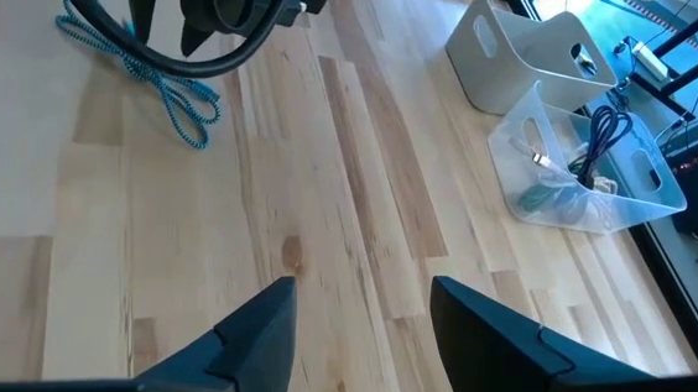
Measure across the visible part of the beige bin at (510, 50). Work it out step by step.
Physical size ≈ 21.9 cm
Edges: (447, 50), (614, 75)
Size in the image = √((614 - 447)² + (75 - 50)²) = 169 px
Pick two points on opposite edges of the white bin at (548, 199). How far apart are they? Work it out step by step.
Physical size ≈ 22.4 cm
Edges: (489, 137), (686, 204)
Size in the image = √((686 - 489)² + (204 - 137)²) = 208 px
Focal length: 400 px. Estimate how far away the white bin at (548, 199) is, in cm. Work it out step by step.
Distance = focal length × physical size / size in the image = 400 × 22.4 / 208 = 43.1 cm
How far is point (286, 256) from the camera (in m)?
0.304
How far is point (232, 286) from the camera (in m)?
0.276
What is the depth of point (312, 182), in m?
0.345
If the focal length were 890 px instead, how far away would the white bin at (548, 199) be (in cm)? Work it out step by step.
Distance = focal length × physical size / size in the image = 890 × 22.4 / 208 = 95.8 cm
